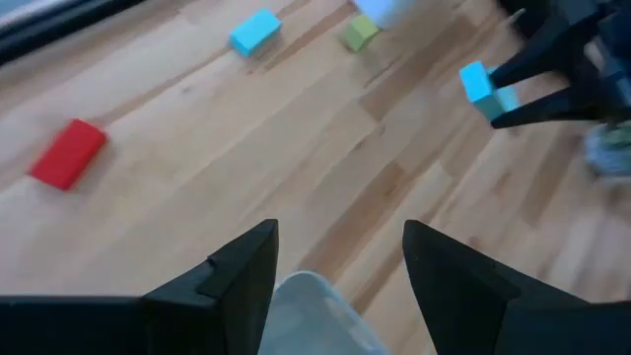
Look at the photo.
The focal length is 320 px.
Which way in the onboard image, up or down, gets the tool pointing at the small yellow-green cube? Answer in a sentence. To point straight at the small yellow-green cube, the robot's hand shifts in its camera picture up.
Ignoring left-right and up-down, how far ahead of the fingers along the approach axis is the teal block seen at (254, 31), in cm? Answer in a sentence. The approach depth from the fingertips to the teal block seen at (254, 31) is about 31cm.
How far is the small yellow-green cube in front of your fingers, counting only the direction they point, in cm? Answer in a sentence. Projected onto the approach axis, the distance from the fingertips to the small yellow-green cube comes to 35cm.
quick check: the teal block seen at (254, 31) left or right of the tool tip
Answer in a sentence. Relative to my fingers, the teal block seen at (254, 31) is on my left.
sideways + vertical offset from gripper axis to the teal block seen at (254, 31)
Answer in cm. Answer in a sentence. Aligning the claw with the teal block seen at (254, 31) in the end effector's frame takes 8cm to the left and 9cm up.
